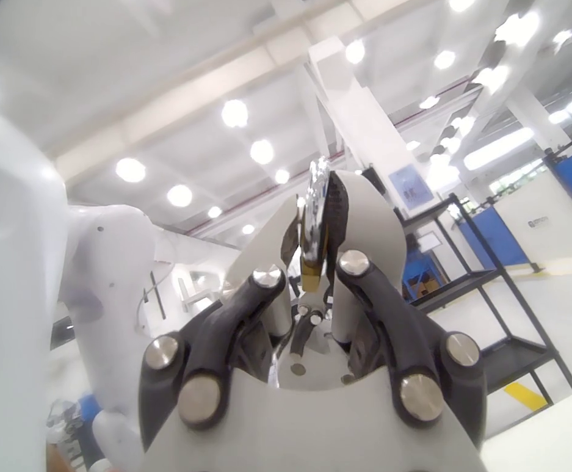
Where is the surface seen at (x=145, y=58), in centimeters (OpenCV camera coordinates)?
(-130.3, -162.5, 261.5)

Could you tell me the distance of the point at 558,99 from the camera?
4444 millimetres

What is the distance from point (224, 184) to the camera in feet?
15.242

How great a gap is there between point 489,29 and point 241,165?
3.914m

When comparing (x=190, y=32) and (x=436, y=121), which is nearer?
(x=190, y=32)

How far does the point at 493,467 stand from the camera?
43.1 centimetres

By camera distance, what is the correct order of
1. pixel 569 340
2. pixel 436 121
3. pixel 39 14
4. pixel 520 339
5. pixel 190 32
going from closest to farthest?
pixel 520 339 < pixel 569 340 < pixel 39 14 < pixel 190 32 < pixel 436 121

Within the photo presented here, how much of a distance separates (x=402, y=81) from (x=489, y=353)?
3.657 meters

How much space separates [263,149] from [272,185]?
3.994 feet

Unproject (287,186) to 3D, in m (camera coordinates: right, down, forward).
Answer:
(0.015, -0.872, 5.135)

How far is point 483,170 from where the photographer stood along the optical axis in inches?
199.25

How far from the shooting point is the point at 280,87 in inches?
125.83

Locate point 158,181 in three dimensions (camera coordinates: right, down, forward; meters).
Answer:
(-1.682, -0.731, 3.990)

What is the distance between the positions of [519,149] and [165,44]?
5859mm

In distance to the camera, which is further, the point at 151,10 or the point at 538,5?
the point at 538,5

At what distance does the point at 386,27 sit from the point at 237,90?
1754 mm

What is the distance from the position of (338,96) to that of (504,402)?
2707mm

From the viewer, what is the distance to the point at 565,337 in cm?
175.1

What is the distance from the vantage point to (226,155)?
4.005m

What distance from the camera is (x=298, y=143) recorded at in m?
4.283

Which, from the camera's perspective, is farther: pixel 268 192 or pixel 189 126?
pixel 268 192

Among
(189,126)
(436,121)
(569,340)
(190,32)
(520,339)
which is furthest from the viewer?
(436,121)

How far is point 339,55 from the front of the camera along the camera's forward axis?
238.3 cm
